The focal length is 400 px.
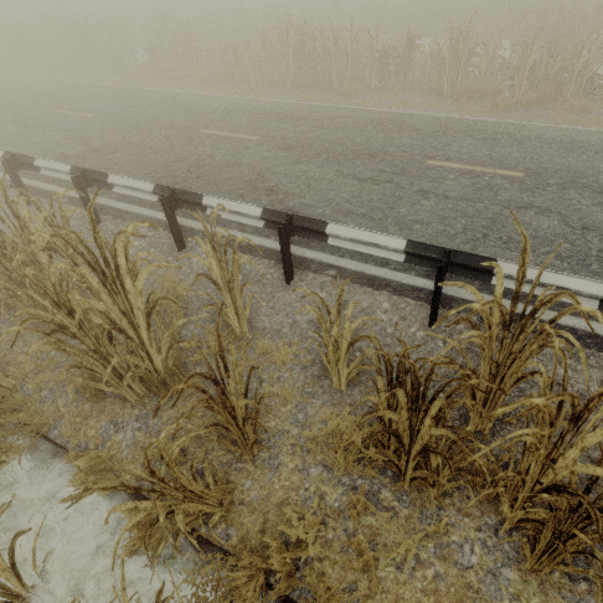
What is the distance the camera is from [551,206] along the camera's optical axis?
6016mm

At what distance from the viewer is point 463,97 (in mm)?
12252

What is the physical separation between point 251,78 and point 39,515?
15.5 meters

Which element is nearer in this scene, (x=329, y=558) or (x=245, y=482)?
(x=329, y=558)

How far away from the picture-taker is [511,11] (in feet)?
68.0

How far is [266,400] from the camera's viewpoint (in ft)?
13.3

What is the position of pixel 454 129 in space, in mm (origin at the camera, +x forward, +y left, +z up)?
(9264, -3635, 4034)

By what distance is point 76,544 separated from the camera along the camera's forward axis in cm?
381

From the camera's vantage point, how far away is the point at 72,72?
19580mm

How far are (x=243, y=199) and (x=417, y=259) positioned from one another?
3847 millimetres

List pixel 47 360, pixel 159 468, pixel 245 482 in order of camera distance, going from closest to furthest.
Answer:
1. pixel 245 482
2. pixel 159 468
3. pixel 47 360

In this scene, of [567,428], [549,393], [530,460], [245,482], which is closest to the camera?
[567,428]

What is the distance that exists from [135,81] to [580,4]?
21.7 meters

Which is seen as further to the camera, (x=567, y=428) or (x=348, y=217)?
(x=348, y=217)

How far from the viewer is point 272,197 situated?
7.18m

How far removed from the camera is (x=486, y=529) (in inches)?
113

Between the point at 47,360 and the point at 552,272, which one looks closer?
the point at 552,272

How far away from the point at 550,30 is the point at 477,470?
23.9 m

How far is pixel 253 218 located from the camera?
221 inches

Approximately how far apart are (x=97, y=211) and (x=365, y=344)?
19.4 feet

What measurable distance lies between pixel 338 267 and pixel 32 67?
78.9 feet

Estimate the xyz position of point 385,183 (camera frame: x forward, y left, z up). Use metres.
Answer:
(7.18, -1.54, 2.14)

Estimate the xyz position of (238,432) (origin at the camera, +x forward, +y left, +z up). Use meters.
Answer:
(3.21, 0.49, -1.06)
